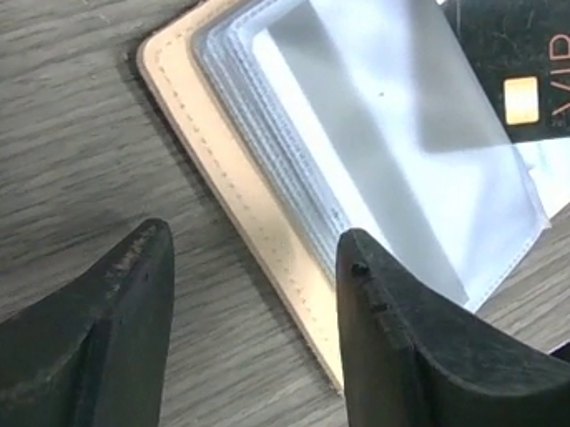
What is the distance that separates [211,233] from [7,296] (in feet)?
0.15

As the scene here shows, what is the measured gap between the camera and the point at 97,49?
0.477 feet

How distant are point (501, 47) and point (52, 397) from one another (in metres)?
0.14

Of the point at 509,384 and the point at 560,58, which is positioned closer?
the point at 509,384

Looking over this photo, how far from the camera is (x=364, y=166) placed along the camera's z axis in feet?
0.53

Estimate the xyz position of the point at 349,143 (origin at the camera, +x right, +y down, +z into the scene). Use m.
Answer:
(0.014, -0.016, 0.160)

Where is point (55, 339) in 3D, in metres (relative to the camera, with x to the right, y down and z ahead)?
(-0.028, 0.015, 0.087)

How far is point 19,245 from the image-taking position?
0.14 meters

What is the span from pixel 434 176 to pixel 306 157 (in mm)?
36

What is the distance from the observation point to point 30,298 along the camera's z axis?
0.15m

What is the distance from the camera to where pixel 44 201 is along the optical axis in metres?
0.14

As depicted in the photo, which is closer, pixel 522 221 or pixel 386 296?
pixel 386 296

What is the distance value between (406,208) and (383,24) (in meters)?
0.04

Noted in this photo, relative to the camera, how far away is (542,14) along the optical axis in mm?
172

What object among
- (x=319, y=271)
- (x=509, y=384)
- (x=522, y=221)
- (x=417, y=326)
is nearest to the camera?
(x=509, y=384)

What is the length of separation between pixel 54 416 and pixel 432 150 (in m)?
0.12

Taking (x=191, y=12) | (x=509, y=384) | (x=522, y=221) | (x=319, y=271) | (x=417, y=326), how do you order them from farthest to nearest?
(x=522, y=221) → (x=319, y=271) → (x=191, y=12) → (x=417, y=326) → (x=509, y=384)

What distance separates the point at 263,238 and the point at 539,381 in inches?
3.84

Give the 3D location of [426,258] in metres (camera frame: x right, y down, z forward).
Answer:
(0.034, 0.011, 0.177)

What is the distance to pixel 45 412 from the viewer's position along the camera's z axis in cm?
6.4

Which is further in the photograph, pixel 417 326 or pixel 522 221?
pixel 522 221

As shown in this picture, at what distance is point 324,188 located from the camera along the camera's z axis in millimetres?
160

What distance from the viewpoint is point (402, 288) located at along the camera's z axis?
107mm
